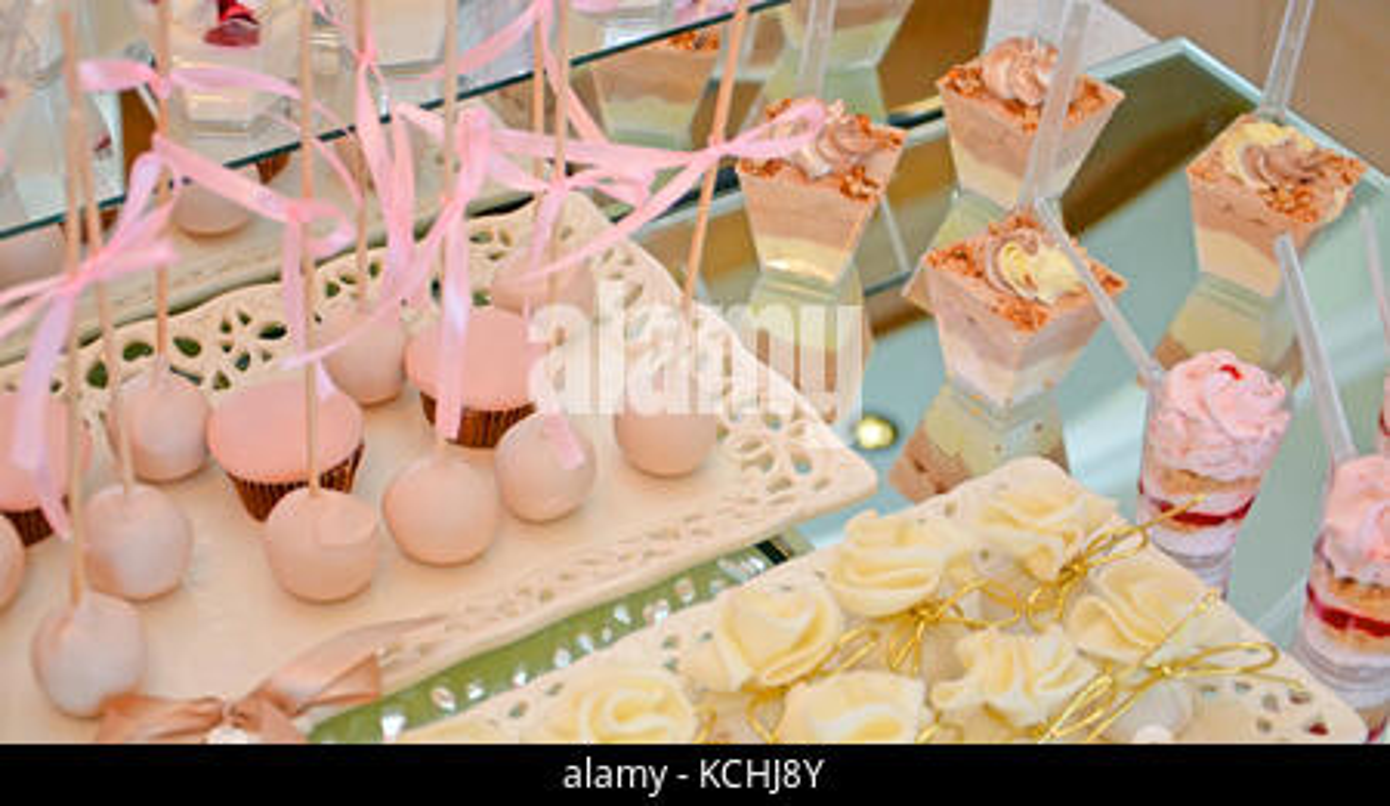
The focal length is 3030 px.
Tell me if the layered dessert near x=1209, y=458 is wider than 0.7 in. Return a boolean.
true
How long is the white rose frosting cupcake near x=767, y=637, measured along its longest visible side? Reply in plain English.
My estimate is 2.1 in.
